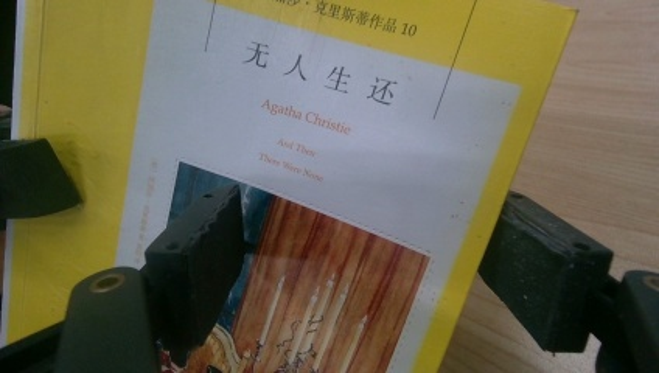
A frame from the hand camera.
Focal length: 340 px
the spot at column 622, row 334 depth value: 2 inches.
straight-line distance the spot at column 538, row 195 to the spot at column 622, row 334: 4 inches.
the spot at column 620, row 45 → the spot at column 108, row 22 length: 10 inches.
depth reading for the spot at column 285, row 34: 3 inches.
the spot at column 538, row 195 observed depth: 6 inches.
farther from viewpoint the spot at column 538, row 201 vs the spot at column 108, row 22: The spot at column 538, row 201.
